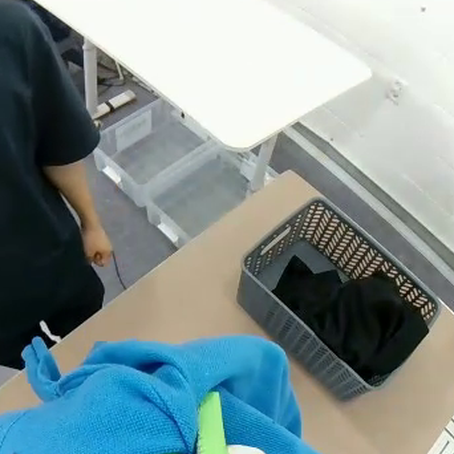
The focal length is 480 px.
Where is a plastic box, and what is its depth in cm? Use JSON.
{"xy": [145, 144], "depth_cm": 213.0}
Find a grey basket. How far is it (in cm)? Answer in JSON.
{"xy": [316, 234], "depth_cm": 90.3}
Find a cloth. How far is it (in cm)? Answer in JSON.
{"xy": [373, 329], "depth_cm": 68.8}
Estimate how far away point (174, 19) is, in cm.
128.0
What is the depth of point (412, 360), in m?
0.841
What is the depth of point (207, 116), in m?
1.090
